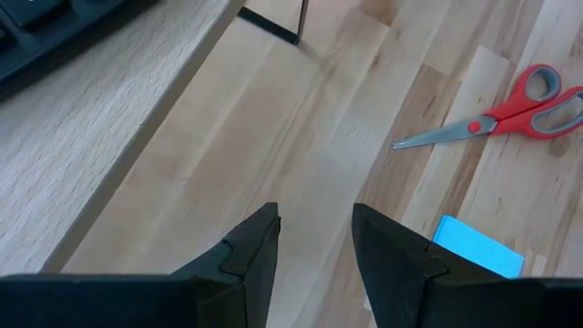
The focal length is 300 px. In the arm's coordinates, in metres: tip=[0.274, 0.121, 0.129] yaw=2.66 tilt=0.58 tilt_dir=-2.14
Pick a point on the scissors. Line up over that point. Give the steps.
Scissors: at (511, 117)
Going straight down, the gripper lands at: (295, 227)
Gap right in the picture ≈ 0.204 m
Gap up in the picture ≈ 0.102 m
Picture right, in the arm's axes = (cos(yaw), sin(yaw)) = (cos(2.66), sin(2.66)) = (-0.886, 0.463)
Picture up, in the arm's axes = (-sin(yaw), cos(yaw)) = (-0.463, -0.886)
Move = gap right · picture right + gap up · picture up = 0.204 · (-0.886, 0.463) + 0.102 · (-0.463, -0.886) = (-0.228, 0.004) m
New position = tip + move = (0.274, 0.121) + (-0.228, 0.004) = (0.046, 0.125) m
Distance to move = √((-0.228)² + 0.004²) = 0.228 m
Lined up before the move (within 0.02 m)? 0.228 ≥ 0.02, so no
